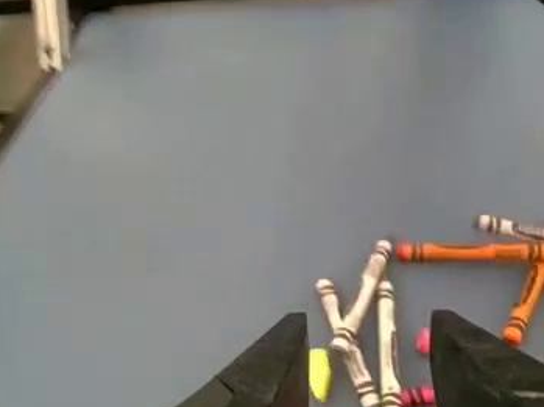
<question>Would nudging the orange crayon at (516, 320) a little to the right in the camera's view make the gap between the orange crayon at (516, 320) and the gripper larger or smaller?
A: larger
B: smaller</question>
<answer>A</answer>
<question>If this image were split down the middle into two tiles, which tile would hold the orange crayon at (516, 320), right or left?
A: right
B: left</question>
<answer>A</answer>
